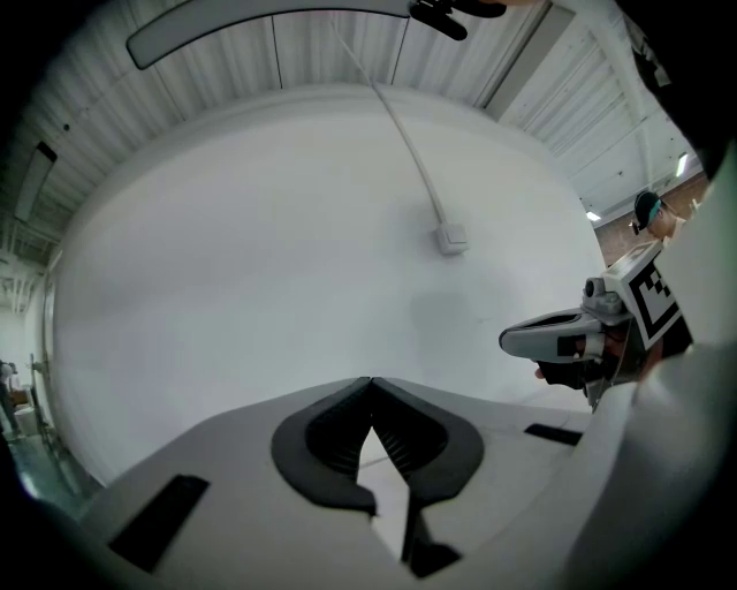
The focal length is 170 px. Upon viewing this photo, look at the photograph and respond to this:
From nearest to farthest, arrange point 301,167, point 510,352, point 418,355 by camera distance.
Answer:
1. point 510,352
2. point 418,355
3. point 301,167

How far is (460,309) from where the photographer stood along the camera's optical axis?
1.574 ft

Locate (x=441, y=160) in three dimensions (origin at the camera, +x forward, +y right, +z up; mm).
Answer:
(591, 304, 558)

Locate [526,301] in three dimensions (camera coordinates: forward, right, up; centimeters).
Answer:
(52.9, 60.3, -2.9)

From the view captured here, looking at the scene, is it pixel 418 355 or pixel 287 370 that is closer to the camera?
pixel 287 370

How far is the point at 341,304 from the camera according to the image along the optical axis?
435 mm

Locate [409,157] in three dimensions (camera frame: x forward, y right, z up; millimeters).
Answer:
(567, 158, 533)

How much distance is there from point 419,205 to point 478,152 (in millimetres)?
607

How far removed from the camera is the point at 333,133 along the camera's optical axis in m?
0.55

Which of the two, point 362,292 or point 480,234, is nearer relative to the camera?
point 362,292

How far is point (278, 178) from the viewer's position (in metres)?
0.48

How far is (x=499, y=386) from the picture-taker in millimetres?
453

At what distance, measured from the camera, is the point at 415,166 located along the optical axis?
560mm

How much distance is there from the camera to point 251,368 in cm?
37.4

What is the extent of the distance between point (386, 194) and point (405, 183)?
0.09m

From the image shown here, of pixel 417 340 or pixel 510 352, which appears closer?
pixel 510 352

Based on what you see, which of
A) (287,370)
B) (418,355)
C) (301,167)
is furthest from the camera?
(301,167)

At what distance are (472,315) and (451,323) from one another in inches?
3.21

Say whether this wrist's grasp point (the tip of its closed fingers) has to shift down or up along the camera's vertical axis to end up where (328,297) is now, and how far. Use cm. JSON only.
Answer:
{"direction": "up", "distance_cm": 4.3}

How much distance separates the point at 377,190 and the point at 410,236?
0.19 meters

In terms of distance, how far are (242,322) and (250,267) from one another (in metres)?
0.15

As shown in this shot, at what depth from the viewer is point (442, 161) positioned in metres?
0.59

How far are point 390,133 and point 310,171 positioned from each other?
414mm

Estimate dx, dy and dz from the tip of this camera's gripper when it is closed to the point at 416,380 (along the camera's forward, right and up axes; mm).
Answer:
(316, 118, -179)

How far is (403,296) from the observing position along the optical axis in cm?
46.2

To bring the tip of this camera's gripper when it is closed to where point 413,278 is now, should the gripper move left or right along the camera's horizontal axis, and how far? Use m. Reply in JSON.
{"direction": "right", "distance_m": 0.118}

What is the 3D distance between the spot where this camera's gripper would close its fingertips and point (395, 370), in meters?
0.35
